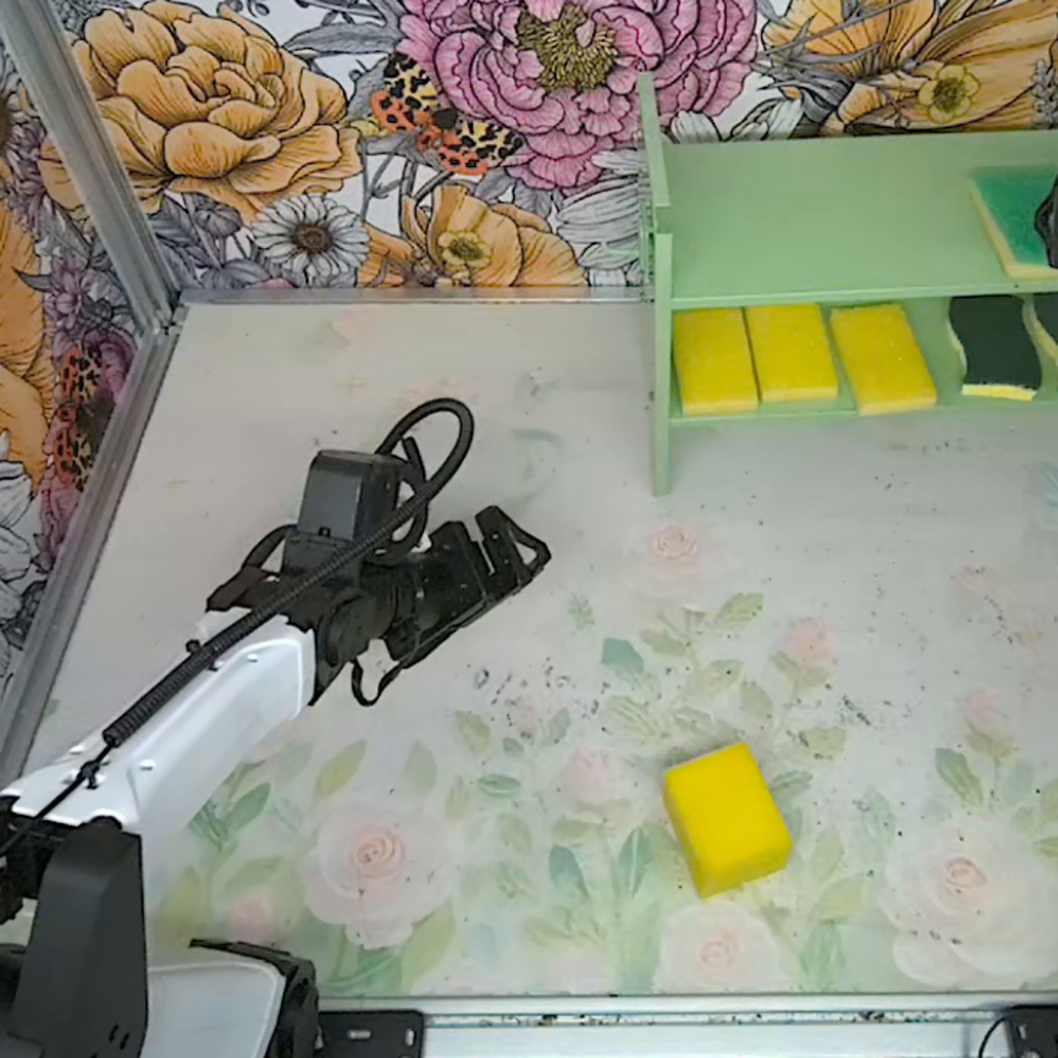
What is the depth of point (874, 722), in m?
0.92
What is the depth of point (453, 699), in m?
0.93
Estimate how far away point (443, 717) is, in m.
0.92
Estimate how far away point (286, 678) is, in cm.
59.4
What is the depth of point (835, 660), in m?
0.96
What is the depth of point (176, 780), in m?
0.50
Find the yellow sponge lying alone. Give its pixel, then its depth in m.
(732, 830), 0.823 m
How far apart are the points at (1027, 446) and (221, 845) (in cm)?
82.5
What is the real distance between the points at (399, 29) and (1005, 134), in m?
0.61
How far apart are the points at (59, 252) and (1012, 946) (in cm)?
105.2
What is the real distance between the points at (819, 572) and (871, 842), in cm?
24.6
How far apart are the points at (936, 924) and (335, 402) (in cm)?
75.1
